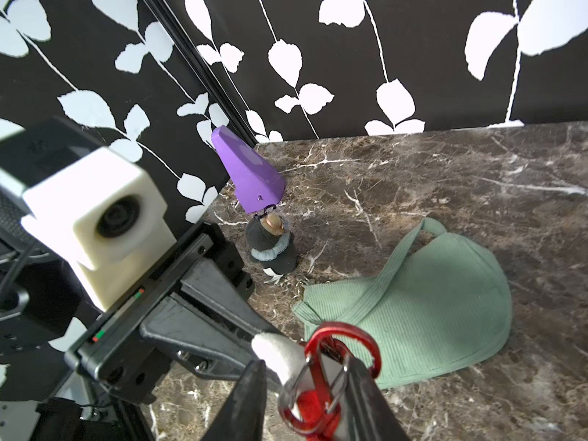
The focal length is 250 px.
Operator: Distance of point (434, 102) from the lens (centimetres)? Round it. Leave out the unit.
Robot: 47
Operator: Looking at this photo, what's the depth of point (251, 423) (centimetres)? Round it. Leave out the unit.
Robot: 7
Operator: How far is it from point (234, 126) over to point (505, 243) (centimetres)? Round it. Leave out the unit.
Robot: 81
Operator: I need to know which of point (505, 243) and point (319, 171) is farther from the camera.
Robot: point (319, 171)
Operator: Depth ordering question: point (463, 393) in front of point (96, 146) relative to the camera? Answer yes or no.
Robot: no
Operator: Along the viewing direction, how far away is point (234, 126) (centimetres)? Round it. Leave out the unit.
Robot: 87
